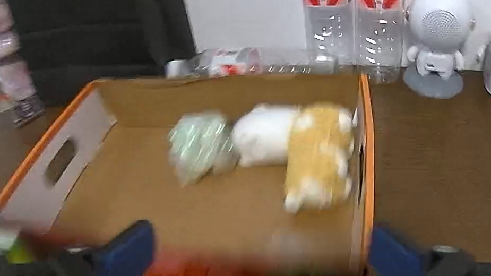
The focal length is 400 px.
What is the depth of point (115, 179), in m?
0.41
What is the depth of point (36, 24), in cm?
47.8
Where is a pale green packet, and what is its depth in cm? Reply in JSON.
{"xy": [202, 147], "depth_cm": 36.8}
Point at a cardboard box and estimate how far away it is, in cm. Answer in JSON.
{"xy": [136, 171], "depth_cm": 41.8}
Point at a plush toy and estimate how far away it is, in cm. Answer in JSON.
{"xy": [316, 160], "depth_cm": 32.4}
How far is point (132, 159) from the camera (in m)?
0.43
